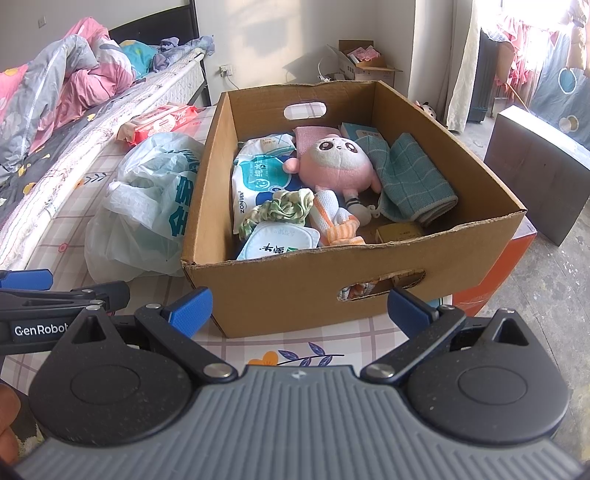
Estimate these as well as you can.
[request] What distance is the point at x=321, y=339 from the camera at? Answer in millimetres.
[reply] 262
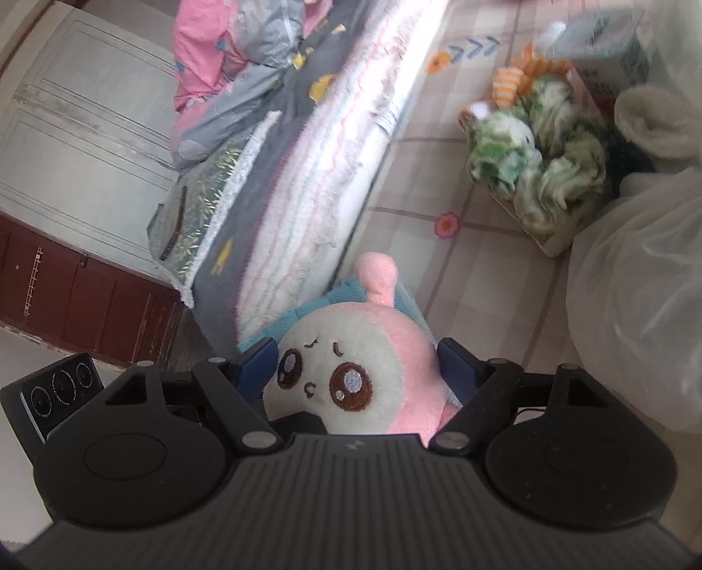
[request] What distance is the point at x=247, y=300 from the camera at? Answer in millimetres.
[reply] 292
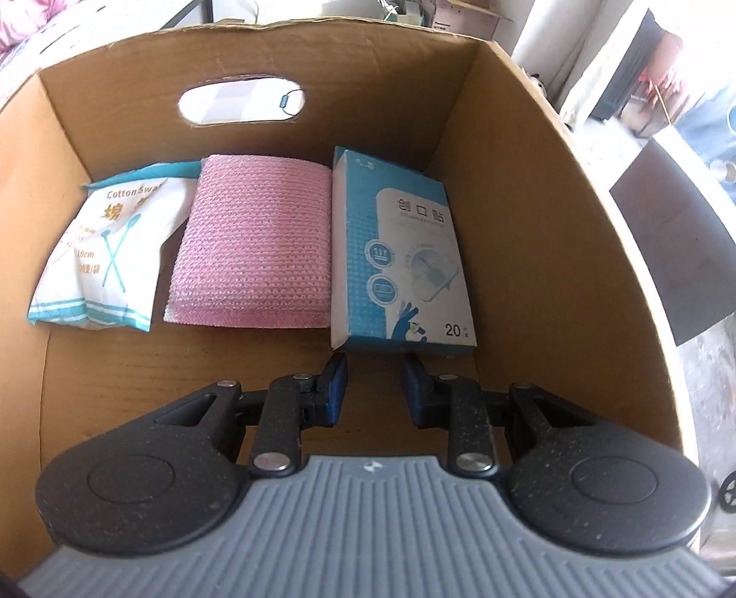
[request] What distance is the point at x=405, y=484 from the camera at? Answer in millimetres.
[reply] 52
